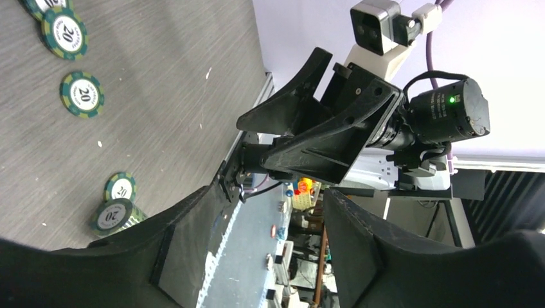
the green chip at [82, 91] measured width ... 3.7 cm
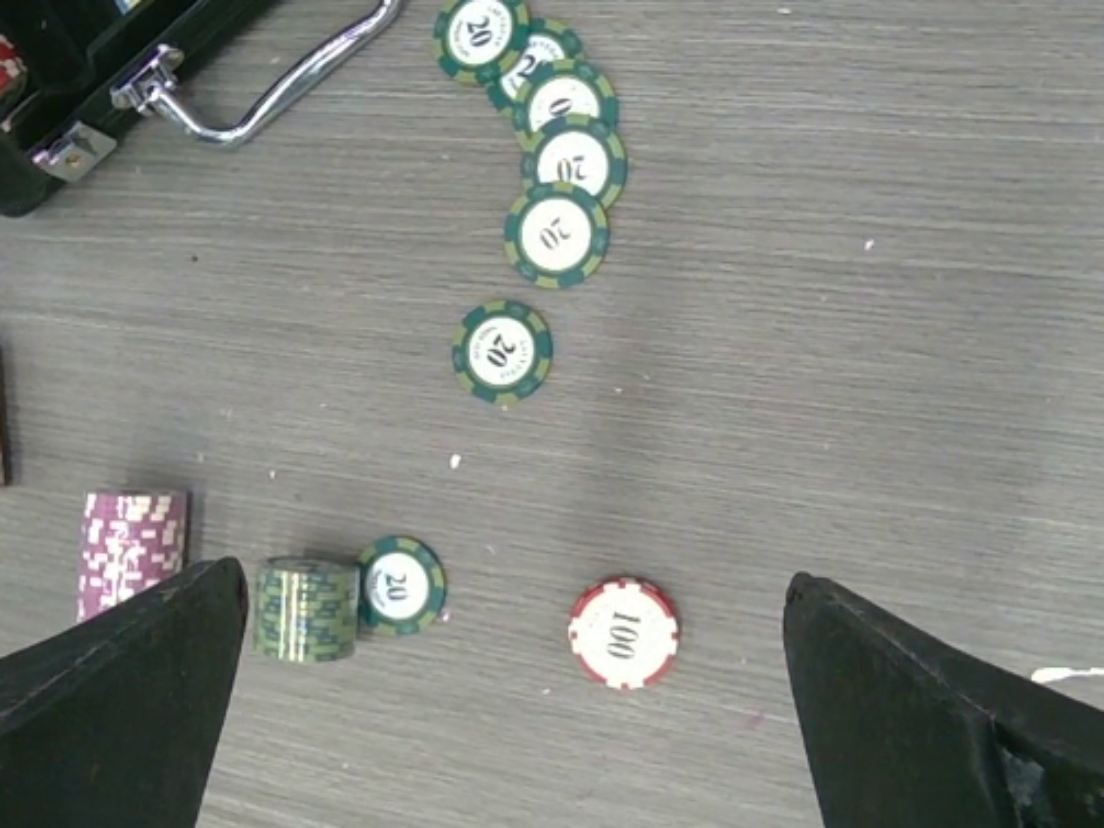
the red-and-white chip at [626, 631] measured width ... 4.1 cm
